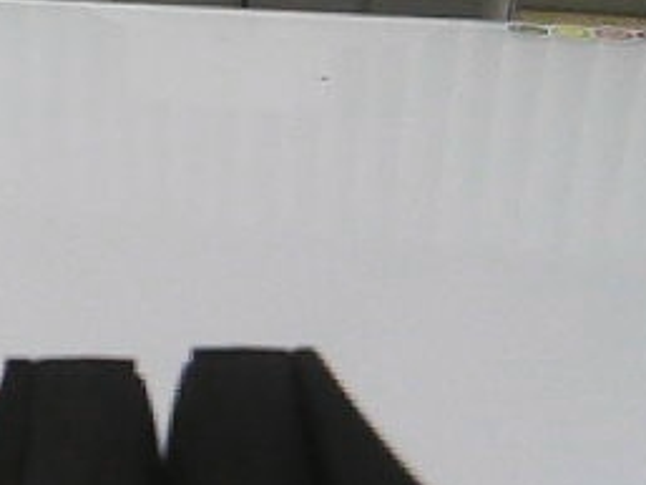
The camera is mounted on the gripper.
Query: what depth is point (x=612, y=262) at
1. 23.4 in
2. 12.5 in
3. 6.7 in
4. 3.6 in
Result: 1
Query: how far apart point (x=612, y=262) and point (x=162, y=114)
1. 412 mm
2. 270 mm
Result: 2
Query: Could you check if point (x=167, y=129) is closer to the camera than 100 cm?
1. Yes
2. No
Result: 1
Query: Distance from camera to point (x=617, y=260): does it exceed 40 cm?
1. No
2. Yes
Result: 2
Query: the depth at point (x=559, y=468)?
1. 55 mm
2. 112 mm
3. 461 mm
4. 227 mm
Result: 3
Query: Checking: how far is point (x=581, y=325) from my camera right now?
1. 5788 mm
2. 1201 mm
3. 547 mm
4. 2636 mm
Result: 3
